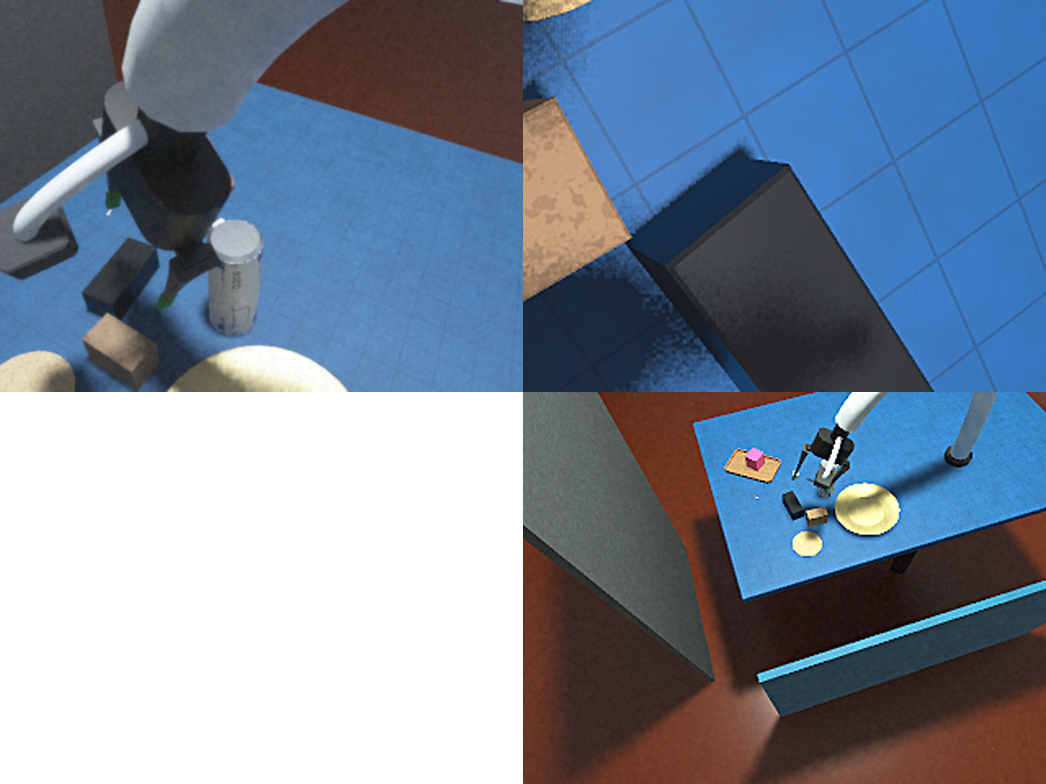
[request] Distance from camera: which is greater, the block @ column 790, row 320 or point column 965, row 269?
[reply] point column 965, row 269
[request] Checking: how far is point column 1011, row 309 from my camera right now, in centimetres? A rough figure will do. Leave out the unit.
[reply] 28
[request] Kindly provide the distance between the block @ column 790, row 320 and point column 828, row 315. Use centimetres. A rough figure will do. Leave out the unit.
[reply] 1
[request] What is the depth value of point column 828, row 315, in centimetres? A rough figure will do. Leave out the unit.
[reply] 20
